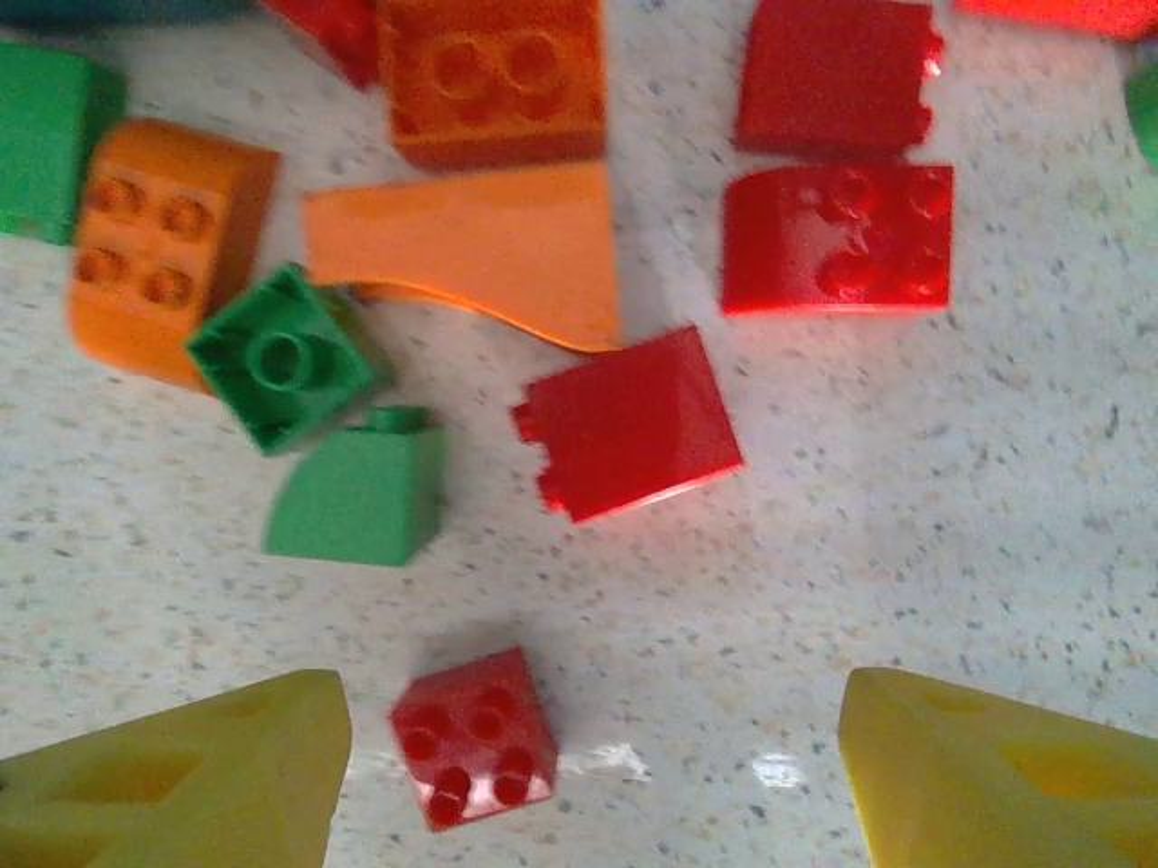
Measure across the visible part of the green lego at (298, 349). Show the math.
True size ≈ 3.4 cm
Edges: (228, 402), (350, 311)
Size in the image = √((350 − 228)² + (402 − 311)²) = 152 px
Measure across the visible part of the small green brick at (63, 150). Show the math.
True size ≈ 4.3 cm
Edges: (63, 53), (63, 245)
Size in the image = 245 − 53 = 192 px
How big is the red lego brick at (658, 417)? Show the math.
True size ≈ 3.7 cm
Edges: (548, 456), (719, 396)
Size in the image = √((719 − 548)² + (456 − 396)²) = 181 px
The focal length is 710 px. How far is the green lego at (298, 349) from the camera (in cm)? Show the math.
Distance = focal length × true size ÷ size in the image = 710 × 3.4 ÷ 152 = 15.9 cm
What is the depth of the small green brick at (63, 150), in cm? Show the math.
Distance = focal length × true size ÷ size in the image = 710 × 4.3 ÷ 192 = 15.9 cm
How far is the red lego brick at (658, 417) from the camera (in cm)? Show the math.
Distance = focal length × true size ÷ size in the image = 710 × 3.7 ÷ 181 = 14.5 cm
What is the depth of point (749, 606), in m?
0.179
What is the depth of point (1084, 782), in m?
0.069
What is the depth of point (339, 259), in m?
0.146
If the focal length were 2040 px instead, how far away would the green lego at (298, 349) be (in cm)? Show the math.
Distance = focal length × true size ÷ size in the image = 2040 × 3.4 ÷ 152 = 45.6 cm
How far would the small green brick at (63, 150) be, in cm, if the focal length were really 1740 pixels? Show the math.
Distance = focal length × true size ÷ size in the image = 1740 × 4.3 ÷ 192 = 39.0 cm
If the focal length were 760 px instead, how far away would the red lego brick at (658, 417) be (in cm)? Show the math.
Distance = focal length × true size ÷ size in the image = 760 × 3.7 ÷ 181 = 15.5 cm
